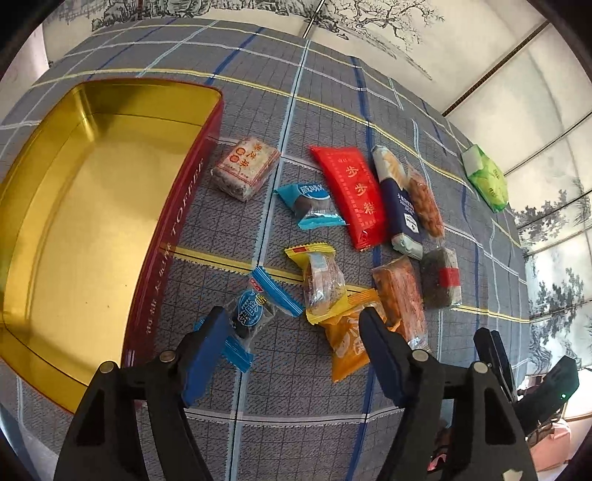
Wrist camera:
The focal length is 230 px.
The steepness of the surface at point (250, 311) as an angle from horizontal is 18 degrees.
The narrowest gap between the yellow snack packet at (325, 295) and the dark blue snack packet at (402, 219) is 6.2 cm.
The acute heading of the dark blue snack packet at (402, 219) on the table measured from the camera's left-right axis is 80 degrees.
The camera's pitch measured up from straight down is 27 degrees.
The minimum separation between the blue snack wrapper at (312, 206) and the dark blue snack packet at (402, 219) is 5.3 cm.
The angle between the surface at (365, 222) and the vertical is 82 degrees.
